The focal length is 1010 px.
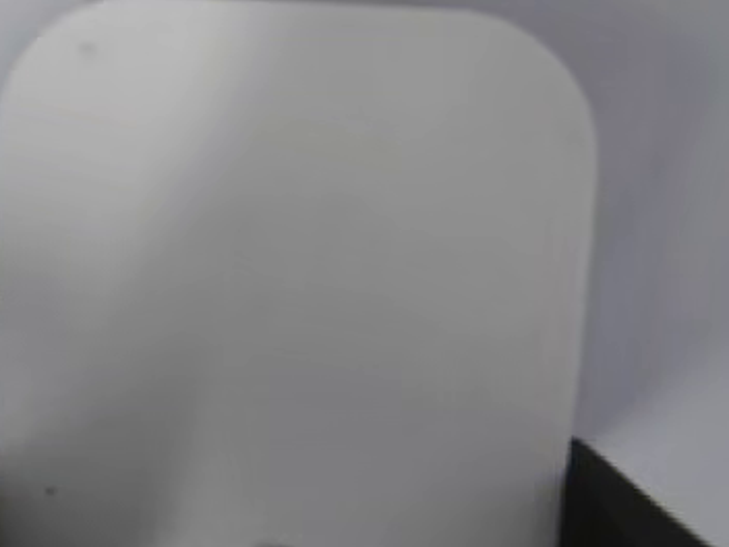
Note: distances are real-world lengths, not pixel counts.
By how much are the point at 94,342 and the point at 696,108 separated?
8.2cm

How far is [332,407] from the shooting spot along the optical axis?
0.105 m

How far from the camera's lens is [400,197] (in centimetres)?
10.3

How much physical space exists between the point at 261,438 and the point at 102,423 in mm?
17

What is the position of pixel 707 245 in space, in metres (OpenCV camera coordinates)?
(0.044, -0.004, 0.138)

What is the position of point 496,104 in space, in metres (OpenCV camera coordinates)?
(0.013, -0.017, 0.103)

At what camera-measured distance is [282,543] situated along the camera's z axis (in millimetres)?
106

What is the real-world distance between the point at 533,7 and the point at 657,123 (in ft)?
0.072

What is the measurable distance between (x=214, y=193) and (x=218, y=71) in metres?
0.012

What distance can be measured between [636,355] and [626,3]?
4.6 centimetres

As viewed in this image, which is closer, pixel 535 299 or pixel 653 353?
pixel 535 299

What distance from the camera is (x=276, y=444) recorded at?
0.346ft

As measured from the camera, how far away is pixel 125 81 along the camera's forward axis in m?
0.100

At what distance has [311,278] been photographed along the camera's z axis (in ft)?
0.341

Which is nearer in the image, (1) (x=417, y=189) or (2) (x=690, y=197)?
(1) (x=417, y=189)

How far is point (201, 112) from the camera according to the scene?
101mm

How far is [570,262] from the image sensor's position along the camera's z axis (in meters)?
0.105

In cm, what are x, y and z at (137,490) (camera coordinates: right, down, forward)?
(-2.4, 2.3, 10.5)

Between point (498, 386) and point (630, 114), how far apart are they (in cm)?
4.7

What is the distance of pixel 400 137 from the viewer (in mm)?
102

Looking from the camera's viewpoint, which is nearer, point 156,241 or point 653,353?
point 156,241
